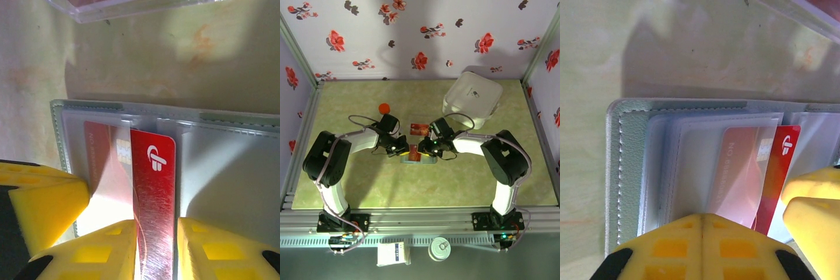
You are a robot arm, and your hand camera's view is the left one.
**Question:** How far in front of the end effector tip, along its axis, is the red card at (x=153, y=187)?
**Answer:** Around 13 millimeters forward.

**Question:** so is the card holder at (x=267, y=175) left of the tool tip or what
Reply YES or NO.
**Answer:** NO

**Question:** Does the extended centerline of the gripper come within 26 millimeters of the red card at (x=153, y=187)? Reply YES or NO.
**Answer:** YES

